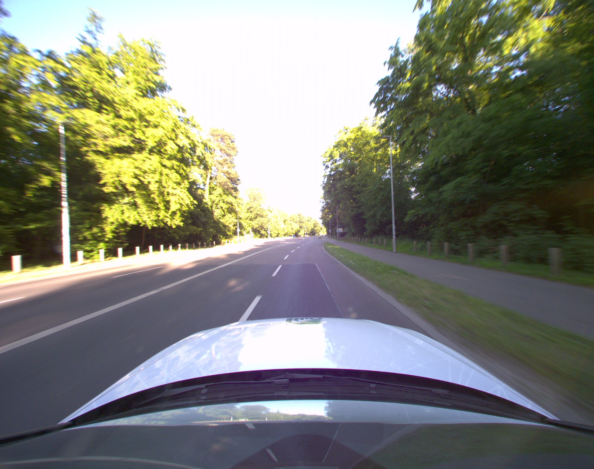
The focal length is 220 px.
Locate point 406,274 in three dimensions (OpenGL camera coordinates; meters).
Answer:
(3.78, -1.46, -7.97)

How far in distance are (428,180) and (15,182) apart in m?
29.4

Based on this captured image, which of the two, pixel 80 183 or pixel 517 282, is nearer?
pixel 517 282

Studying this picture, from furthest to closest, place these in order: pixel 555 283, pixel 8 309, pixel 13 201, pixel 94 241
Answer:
pixel 94 241 → pixel 13 201 → pixel 555 283 → pixel 8 309

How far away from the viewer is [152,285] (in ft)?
23.0

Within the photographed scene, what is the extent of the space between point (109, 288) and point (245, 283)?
161 inches

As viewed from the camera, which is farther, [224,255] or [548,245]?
[224,255]

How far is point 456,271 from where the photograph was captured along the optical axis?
27.2ft

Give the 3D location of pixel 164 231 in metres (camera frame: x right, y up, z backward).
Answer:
(-16.43, 0.17, -26.69)

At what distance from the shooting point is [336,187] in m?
35.8

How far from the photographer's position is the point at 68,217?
15572 mm

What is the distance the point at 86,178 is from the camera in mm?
16810

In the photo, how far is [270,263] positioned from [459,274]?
27.5ft

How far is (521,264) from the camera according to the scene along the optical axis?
7.82 metres

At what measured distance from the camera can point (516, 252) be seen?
860 centimetres

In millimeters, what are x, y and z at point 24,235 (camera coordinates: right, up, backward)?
(-19124, -181, -15367)

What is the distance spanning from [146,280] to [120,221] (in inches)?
485

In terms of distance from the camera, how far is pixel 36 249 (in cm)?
1488

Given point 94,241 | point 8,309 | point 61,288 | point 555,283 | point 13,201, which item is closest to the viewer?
point 8,309

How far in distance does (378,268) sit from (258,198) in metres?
67.6

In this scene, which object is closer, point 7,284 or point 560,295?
point 560,295

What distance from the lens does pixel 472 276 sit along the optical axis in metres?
7.20

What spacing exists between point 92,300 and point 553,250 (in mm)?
12843
